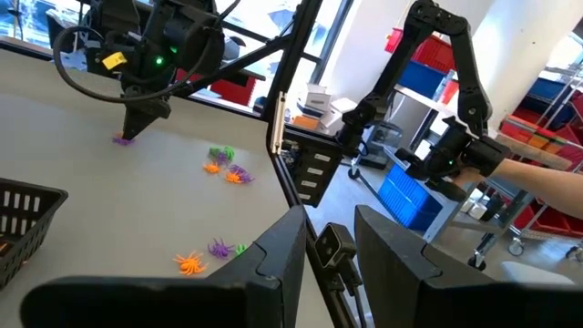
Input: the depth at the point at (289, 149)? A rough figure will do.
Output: 0.77 m
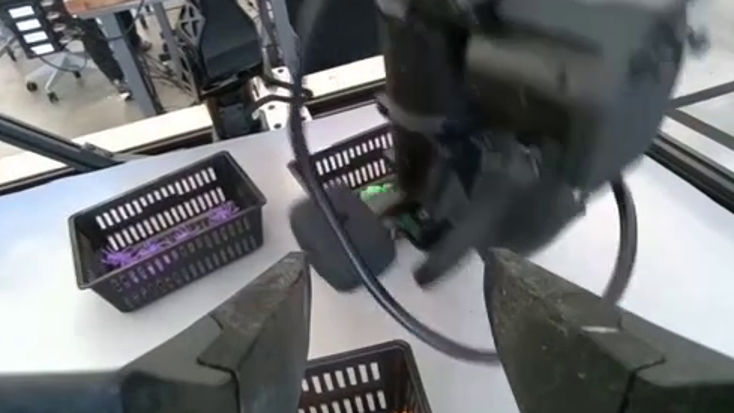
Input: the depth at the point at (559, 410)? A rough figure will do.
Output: 0.08 m
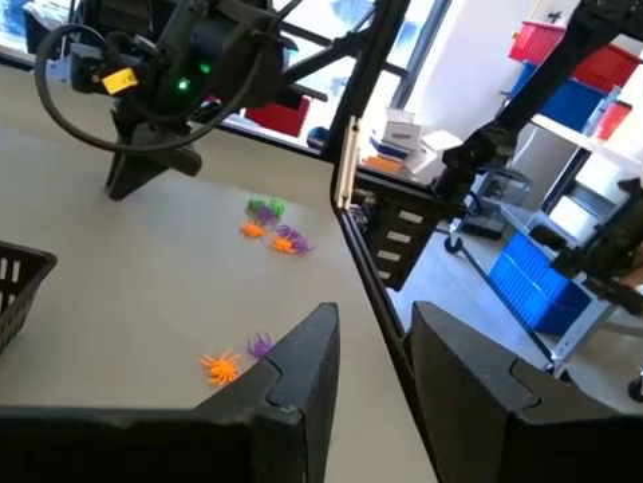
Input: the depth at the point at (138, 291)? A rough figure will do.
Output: 0.34 m
